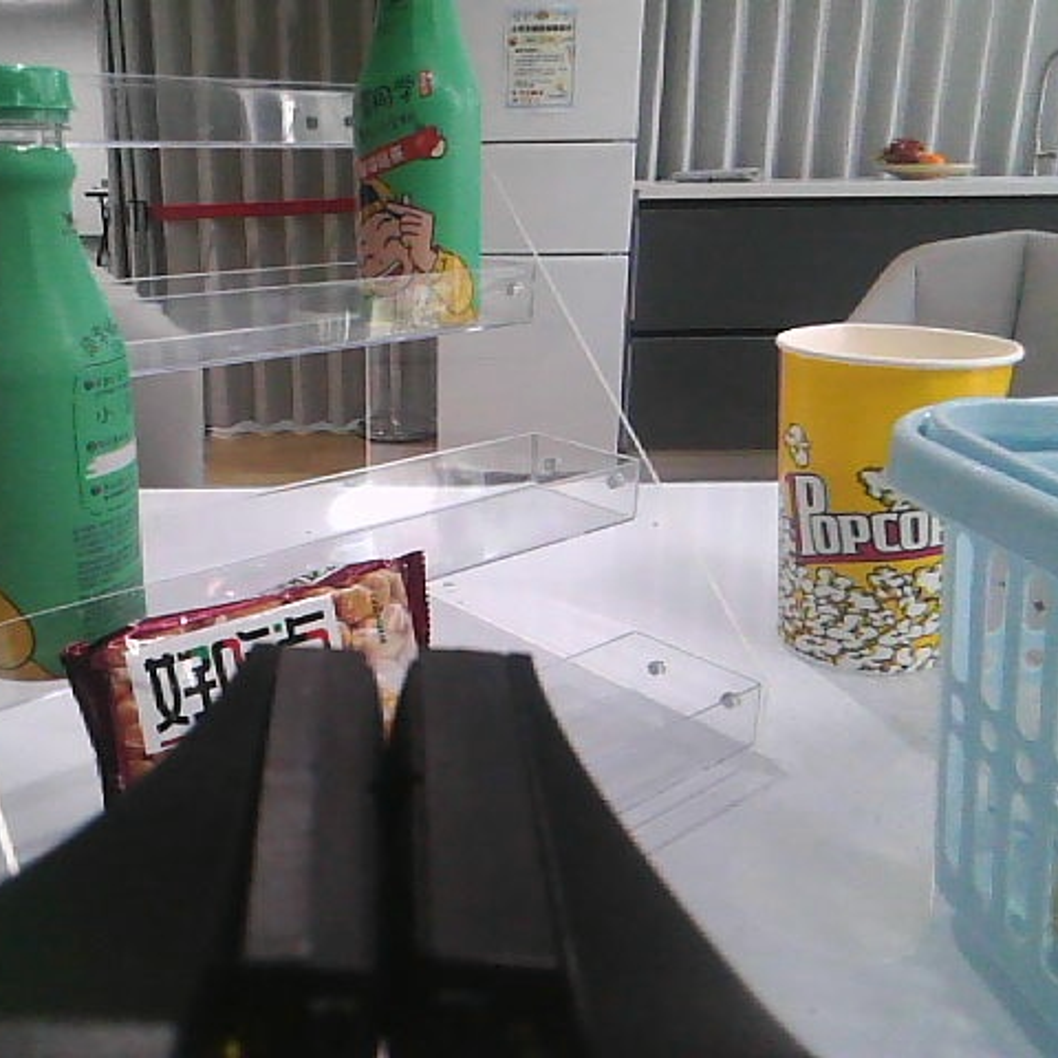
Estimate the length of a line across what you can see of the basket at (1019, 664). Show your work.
Real size ~ 20.2 cm
Edges: (990, 400), (990, 984)
Size in pixels = 984 - 400 = 584 px
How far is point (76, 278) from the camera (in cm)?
36.4
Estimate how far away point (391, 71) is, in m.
0.525
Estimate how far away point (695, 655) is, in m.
0.628
